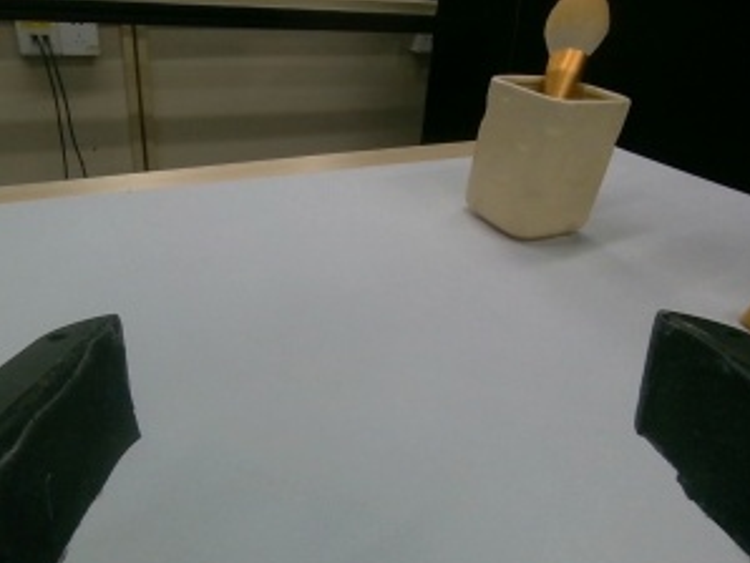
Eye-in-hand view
[request] gripper aperture needed for the cream square ceramic cup in centimeters?
[reply] From the image, the width of the cream square ceramic cup is estimated at 9.7 cm.
[request] Tell me the distance from the camera to the makeup brush at (567, 23). (in centimeters)
[reply] Measured from the camera, the makeup brush at (567, 23) is 40.6 cm away.
[request] how far between the gold ferrule at (565, 59) and the cream square ceramic cup at (547, 136)
(in centimeters)
[reply] A straight line from the gold ferrule at (565, 59) to the cream square ceramic cup at (547, 136) would be 7.6 cm long.
